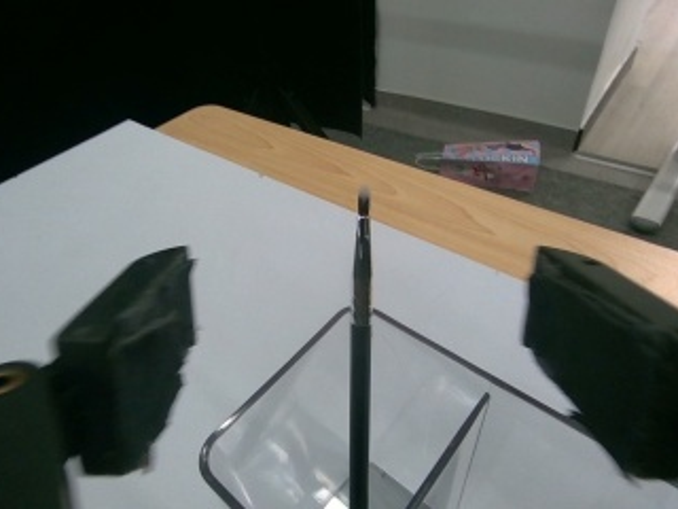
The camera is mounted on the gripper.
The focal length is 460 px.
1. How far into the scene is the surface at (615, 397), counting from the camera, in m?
I'd say 0.073 m.
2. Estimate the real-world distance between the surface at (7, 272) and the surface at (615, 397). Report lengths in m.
Roughly 0.358 m in a straight line.
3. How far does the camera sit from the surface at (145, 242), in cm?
It's 31.9 cm away.
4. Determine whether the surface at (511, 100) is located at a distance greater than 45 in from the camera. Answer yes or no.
Yes
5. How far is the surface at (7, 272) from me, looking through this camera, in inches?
The camera is 12.0 in from the surface at (7, 272).
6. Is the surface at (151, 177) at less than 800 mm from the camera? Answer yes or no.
Yes
